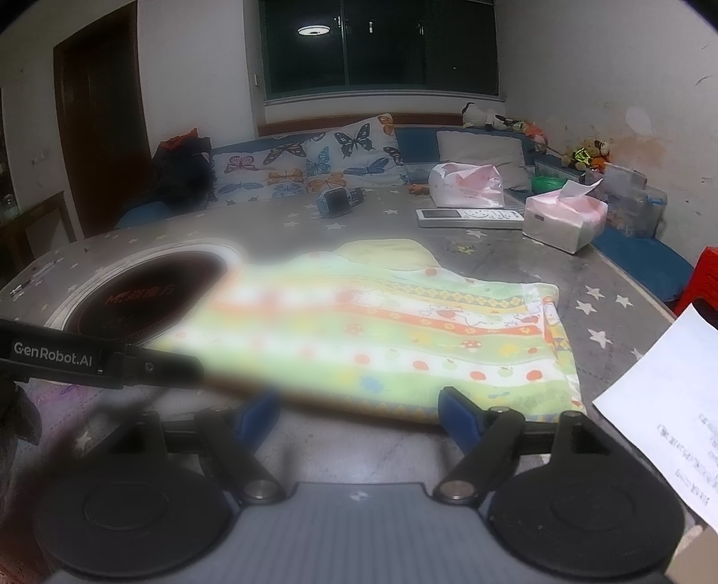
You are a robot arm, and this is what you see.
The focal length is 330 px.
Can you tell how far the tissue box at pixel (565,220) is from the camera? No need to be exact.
352 millimeters

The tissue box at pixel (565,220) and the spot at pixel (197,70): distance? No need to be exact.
2332 millimeters

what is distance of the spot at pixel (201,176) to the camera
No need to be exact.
1680 millimeters

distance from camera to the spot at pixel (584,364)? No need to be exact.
210 millimeters

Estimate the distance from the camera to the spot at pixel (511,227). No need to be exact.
431 millimeters

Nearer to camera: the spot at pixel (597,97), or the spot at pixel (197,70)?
the spot at pixel (597,97)

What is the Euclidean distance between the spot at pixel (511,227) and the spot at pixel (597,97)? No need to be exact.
1915 millimeters

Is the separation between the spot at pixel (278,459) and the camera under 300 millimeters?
yes

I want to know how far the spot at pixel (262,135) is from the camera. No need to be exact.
2063 millimeters

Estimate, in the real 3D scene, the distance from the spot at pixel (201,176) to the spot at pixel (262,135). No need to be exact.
638 millimeters

